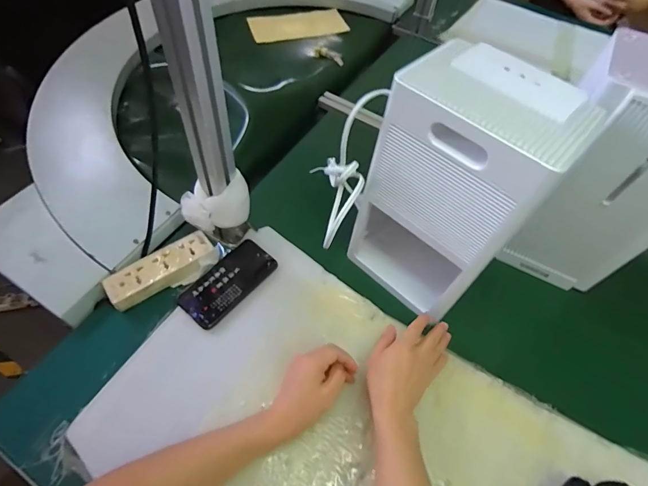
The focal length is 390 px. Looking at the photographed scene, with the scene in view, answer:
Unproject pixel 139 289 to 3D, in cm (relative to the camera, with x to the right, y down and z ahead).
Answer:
(-28.3, 7.2, 58.4)

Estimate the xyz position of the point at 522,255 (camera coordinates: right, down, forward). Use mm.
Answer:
(346, 22, 679)

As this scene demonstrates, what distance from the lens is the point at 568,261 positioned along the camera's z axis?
645mm

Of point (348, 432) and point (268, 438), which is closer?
point (268, 438)

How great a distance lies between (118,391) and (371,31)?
3.653 feet

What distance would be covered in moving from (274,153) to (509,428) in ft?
2.185

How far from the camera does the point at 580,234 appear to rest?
0.590m

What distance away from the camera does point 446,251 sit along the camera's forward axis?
0.502 meters

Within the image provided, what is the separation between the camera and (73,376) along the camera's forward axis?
21.34 inches

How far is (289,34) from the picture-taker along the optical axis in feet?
3.527

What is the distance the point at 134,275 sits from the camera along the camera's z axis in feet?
1.969

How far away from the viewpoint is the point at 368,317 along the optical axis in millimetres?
615

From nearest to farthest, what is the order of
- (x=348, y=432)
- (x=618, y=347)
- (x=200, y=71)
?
(x=200, y=71)
(x=348, y=432)
(x=618, y=347)

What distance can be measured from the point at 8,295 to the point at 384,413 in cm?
158.3

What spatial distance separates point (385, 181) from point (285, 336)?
276 mm

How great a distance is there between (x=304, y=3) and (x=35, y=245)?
99.0cm

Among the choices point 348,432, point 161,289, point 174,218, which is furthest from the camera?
point 174,218

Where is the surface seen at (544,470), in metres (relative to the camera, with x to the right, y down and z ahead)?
(0.282, 0.291, 0.499)

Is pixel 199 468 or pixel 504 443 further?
pixel 504 443

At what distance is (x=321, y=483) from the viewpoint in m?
0.484

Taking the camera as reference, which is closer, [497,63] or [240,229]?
[497,63]

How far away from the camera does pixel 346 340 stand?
1.973 ft

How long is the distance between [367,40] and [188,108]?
2.865 ft
